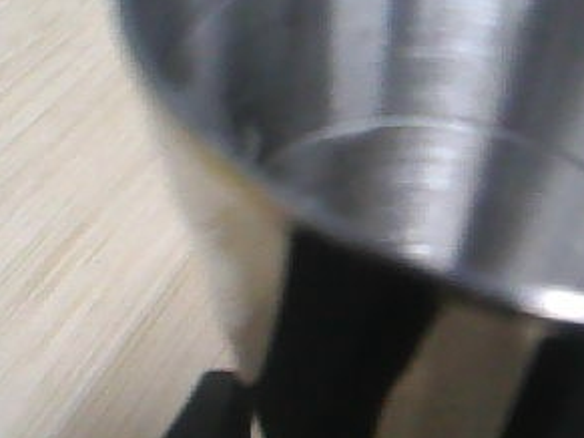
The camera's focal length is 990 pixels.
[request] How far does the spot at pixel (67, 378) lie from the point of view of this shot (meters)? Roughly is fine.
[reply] It's roughly 0.17 m from the lens.
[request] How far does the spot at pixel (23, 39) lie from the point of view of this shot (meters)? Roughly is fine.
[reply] It's roughly 0.24 m from the lens.
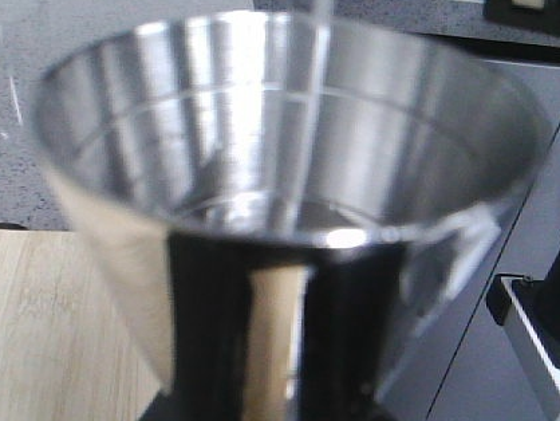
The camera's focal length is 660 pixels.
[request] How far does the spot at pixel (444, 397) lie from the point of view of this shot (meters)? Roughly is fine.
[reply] It's roughly 1.21 m from the lens.
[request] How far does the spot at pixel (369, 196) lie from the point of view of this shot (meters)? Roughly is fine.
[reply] It's roughly 0.13 m from the lens.
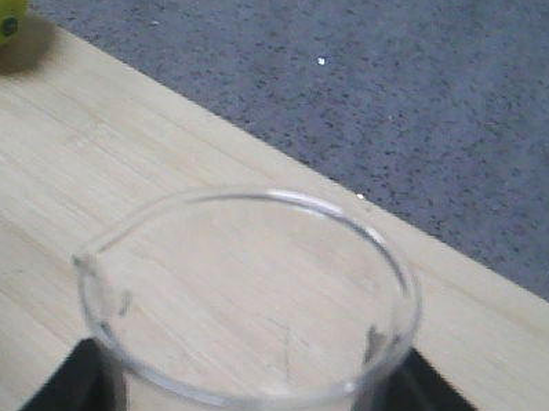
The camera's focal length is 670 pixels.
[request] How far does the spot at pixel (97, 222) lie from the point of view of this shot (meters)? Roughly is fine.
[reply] It's roughly 0.24 m from the lens.
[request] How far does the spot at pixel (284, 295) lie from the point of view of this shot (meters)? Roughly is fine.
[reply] It's roughly 0.14 m from the lens.
